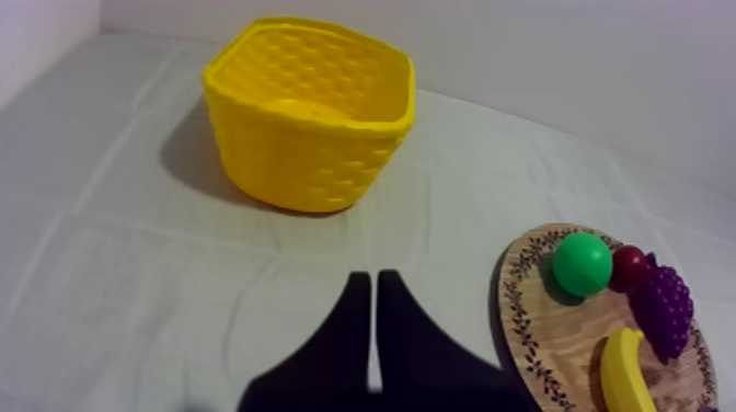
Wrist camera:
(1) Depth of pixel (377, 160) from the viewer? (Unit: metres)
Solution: 0.364
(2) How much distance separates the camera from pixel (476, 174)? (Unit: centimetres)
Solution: 54.1
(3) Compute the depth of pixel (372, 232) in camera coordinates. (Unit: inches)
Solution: 16.2
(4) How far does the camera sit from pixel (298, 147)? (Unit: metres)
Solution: 0.333
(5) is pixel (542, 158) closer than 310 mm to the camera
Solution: No.
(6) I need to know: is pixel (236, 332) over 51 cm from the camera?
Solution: No.
